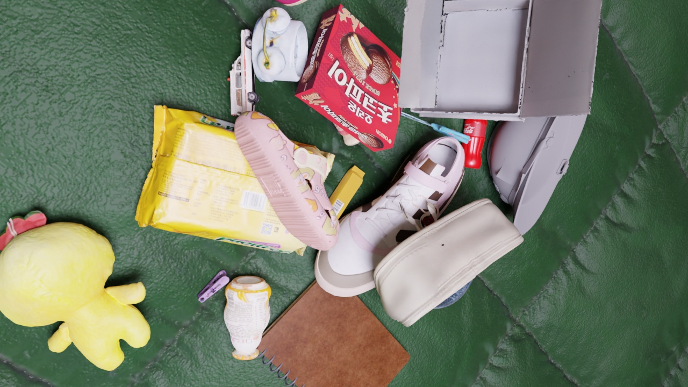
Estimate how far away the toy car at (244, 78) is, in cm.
64.7
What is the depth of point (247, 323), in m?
0.648
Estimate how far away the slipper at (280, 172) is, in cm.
60.0
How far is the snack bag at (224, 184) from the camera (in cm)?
64.7
